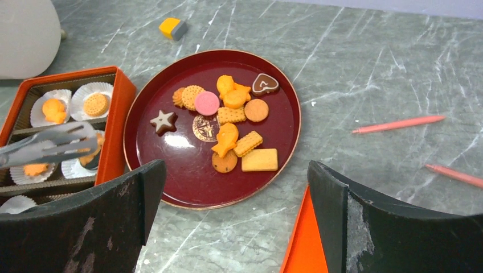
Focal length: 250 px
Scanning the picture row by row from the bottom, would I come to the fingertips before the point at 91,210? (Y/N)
N
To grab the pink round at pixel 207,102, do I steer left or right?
left
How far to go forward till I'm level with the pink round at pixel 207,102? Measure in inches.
about 9.6 inches
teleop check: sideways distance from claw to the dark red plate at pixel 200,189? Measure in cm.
left: 6.6 centimetres
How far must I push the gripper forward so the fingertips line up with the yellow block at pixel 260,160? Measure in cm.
about 13.4 centimetres
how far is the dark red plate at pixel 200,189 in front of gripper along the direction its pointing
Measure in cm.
about 10.2 centimetres
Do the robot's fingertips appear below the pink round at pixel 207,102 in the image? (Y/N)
Y
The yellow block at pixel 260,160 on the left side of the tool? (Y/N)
N
